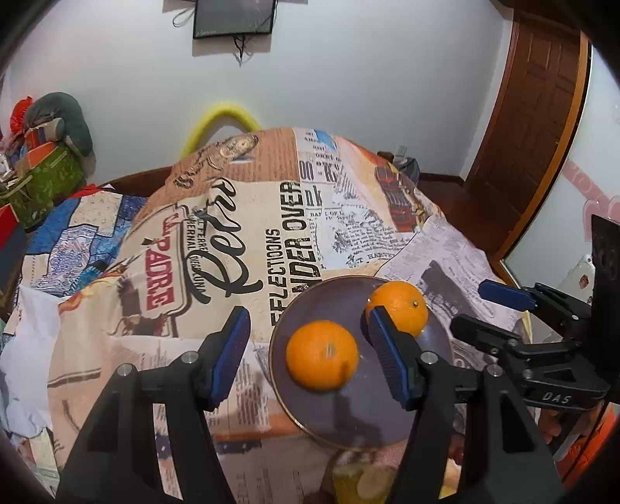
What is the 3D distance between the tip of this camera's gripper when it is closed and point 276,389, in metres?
0.105

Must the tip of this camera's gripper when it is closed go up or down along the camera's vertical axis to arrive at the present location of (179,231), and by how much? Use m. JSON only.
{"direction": "up", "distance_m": 0.063}

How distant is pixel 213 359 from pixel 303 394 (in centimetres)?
15.1

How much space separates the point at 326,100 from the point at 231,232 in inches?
48.95

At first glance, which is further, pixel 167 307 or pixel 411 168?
pixel 411 168

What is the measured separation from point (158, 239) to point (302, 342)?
254 millimetres

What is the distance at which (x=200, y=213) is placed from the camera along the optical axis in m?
0.360

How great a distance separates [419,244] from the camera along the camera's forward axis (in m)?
0.381

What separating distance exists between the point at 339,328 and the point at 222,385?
0.147 meters

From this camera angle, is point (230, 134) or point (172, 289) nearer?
point (172, 289)

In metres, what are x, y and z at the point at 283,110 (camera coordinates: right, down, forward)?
(-0.161, -0.810, 1.210)

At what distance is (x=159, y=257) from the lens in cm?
27.8

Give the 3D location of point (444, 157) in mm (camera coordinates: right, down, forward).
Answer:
(1205, -842, 1794)

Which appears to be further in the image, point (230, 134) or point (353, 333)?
point (230, 134)

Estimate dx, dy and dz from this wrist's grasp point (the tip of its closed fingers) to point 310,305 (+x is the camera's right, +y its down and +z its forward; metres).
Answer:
(0.000, 0.024, 0.122)

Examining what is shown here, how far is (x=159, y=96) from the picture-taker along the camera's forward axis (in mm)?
890

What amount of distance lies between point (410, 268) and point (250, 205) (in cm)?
28.9

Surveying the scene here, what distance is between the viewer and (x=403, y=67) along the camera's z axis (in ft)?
3.707

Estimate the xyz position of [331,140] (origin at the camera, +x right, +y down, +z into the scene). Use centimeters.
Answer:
(5.7, -29.6, 59.2)

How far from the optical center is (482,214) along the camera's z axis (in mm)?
1739

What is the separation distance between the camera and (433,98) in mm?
1340

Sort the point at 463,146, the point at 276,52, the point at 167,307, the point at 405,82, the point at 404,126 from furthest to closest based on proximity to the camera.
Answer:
the point at 463,146 → the point at 404,126 → the point at 405,82 → the point at 276,52 → the point at 167,307

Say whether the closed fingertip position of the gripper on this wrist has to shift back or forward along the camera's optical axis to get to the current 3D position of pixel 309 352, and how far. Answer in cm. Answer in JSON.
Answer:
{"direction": "forward", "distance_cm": 5.2}

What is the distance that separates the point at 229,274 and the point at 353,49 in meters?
1.435

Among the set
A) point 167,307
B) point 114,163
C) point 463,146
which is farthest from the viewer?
point 463,146

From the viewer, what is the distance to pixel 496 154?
1500 mm

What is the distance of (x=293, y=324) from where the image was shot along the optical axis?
9.17 inches
